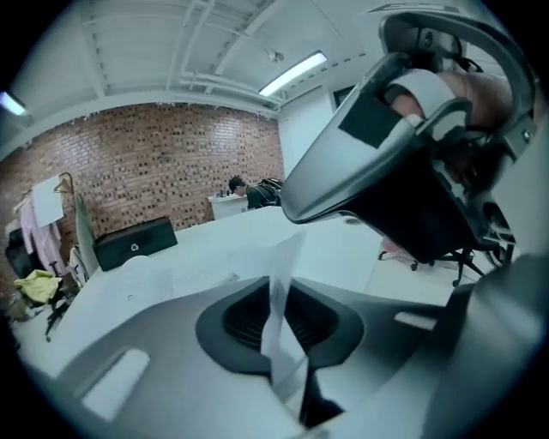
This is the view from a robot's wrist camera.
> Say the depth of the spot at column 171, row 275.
0.19 m
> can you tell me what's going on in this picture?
it's a fisheye view from a gripper over a white surface, with a thin white piece of material in front of it, a box off to the left, and a person in the background near a brick wall.
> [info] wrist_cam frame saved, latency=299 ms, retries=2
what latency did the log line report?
the log line reported a latency of 299 ms.
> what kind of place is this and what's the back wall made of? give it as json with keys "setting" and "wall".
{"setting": "indoor room", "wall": "brick"}
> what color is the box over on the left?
the box is black.
